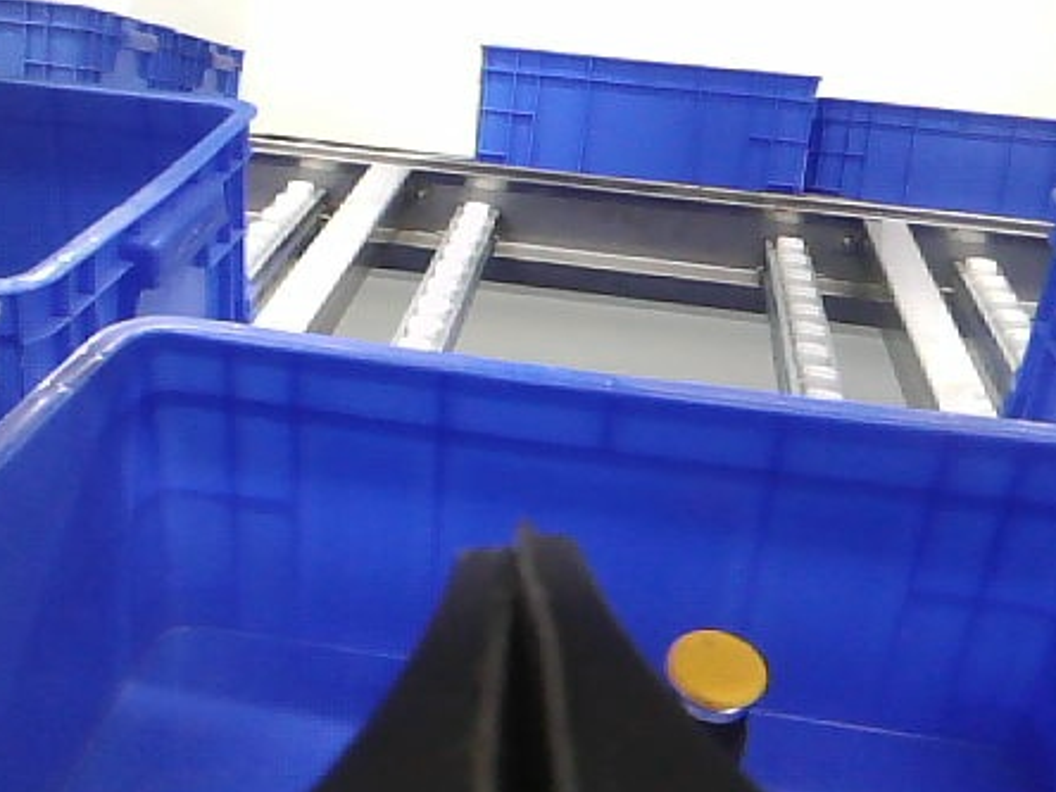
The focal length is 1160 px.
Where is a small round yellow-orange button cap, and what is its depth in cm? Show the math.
Location: (717, 669)
Opposite edges: (667, 670), (767, 670)
Apparent size = 767 - 667 = 100 px
Real size ≈ 3.8 cm
Distance = focal length × real size / apparent size = 1160 × 3.8 / 100 = 44.1 cm
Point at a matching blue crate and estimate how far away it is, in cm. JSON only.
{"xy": [91, 669], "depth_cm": 48.1}
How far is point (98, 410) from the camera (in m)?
0.462
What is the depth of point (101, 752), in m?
0.480
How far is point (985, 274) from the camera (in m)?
1.040
